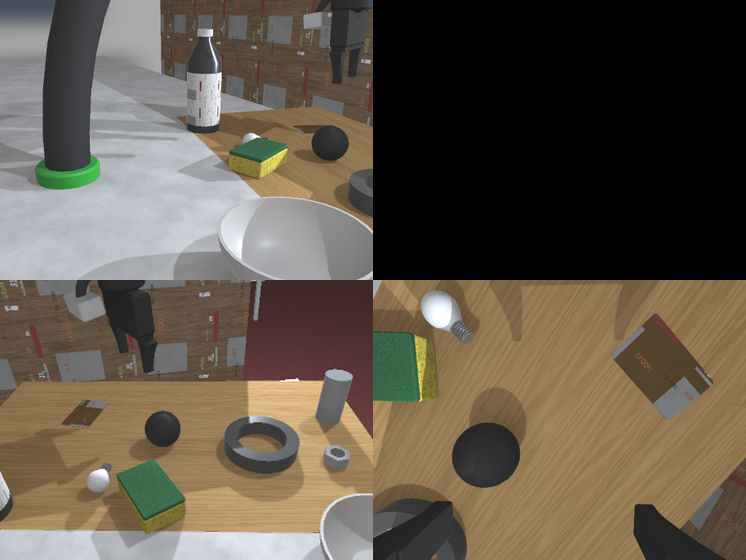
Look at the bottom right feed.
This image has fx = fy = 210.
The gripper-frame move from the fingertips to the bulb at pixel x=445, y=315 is 88mm left, 116mm up and 92mm forward.
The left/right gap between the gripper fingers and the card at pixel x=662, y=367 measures 99mm right.
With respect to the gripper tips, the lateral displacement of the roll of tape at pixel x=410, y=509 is 146mm left.
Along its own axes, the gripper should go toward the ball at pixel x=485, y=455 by 51mm left and 6mm up.
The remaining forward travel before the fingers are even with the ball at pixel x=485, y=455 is 69mm.
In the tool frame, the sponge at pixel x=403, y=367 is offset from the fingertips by 124mm left, 74mm up and 87mm forward.
